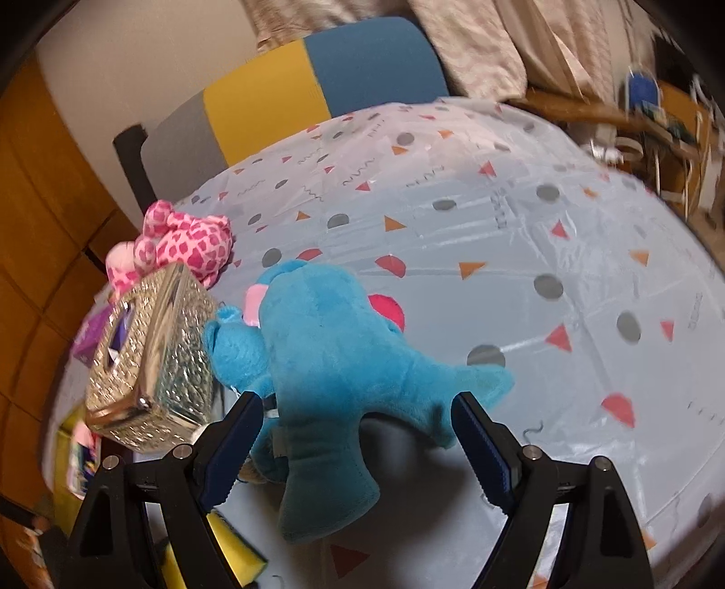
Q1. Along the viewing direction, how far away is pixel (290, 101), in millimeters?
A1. Approximately 641 mm.

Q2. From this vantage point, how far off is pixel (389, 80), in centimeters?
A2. Approximately 59.7 cm.

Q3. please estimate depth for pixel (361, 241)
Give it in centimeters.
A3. Approximately 31.8 cm.

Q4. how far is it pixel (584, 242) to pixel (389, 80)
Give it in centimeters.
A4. Approximately 73.4 cm.

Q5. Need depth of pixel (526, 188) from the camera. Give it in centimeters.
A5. Approximately 27.3 cm.

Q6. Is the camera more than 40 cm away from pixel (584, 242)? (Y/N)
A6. N.

